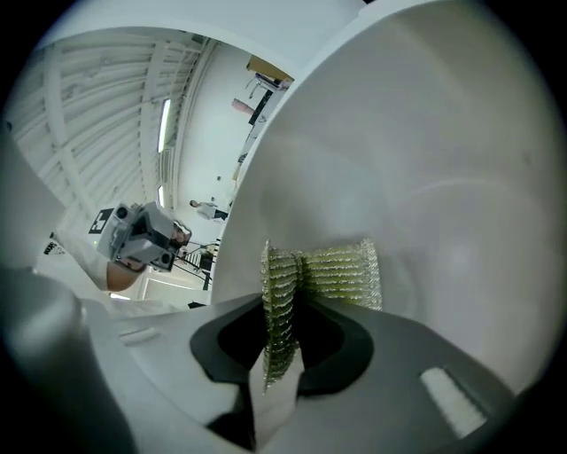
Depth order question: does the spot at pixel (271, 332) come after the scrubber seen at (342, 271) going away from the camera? nope
